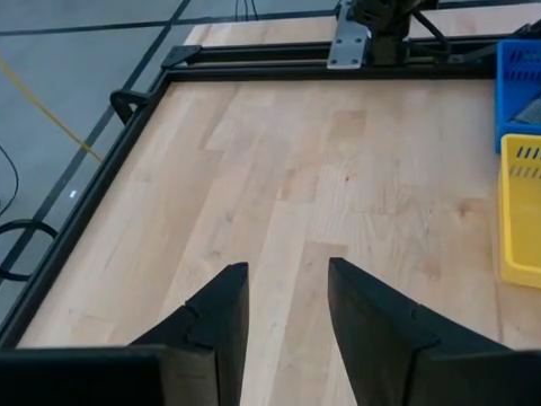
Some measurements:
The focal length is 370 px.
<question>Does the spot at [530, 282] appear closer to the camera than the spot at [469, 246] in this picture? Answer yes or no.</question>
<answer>Yes.</answer>
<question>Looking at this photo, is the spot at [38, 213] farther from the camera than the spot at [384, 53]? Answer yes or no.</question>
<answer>Yes.</answer>
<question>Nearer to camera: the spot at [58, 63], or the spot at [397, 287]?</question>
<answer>The spot at [397, 287].</answer>
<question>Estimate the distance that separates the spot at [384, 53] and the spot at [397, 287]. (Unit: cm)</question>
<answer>34 cm.</answer>
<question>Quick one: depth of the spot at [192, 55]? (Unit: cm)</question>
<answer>65 cm.</answer>
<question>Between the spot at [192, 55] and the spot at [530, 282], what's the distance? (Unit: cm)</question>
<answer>59 cm.</answer>
